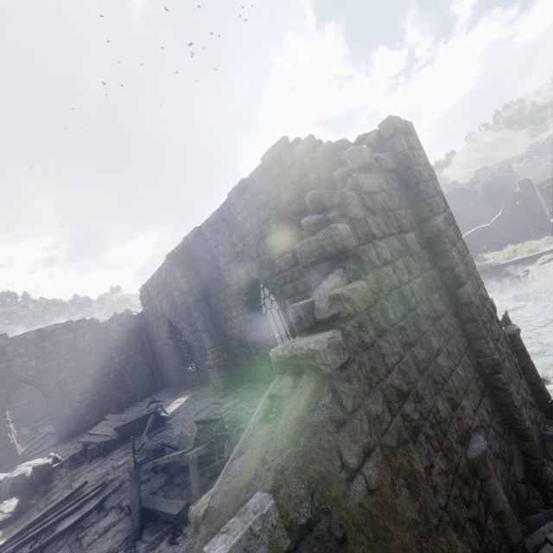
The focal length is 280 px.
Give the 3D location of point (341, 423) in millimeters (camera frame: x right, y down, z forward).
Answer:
(635, 1433, 2689)

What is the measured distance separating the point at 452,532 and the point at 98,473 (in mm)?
9927

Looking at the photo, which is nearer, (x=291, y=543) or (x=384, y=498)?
(x=291, y=543)

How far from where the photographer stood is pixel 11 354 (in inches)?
607

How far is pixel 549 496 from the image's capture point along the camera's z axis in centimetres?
481

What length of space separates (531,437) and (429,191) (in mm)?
5049

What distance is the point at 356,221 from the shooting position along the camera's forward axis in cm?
409

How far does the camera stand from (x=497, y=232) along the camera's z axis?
3675 centimetres

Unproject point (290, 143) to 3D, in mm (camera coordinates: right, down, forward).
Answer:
(393, -3659, 7629)

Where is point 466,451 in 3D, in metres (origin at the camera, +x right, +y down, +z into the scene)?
(2.79, 2.58, 4.07)

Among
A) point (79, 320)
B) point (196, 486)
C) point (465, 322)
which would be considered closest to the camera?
point (196, 486)

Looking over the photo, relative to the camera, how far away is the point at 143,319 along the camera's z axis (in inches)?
755

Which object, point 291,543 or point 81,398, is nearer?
point 291,543

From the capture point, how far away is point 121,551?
15.7 ft

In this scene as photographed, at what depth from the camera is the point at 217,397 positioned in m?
11.5

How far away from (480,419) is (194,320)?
12.0 meters

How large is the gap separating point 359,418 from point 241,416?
6575 mm

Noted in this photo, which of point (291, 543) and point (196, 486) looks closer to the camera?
point (291, 543)

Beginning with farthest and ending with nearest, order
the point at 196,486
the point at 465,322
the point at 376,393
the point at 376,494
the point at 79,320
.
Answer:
the point at 79,320, the point at 465,322, the point at 196,486, the point at 376,393, the point at 376,494

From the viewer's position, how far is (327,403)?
2.68 m

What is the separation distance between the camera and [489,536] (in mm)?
3723

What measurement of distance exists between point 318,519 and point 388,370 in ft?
6.00

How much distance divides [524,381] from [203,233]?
10.8 meters
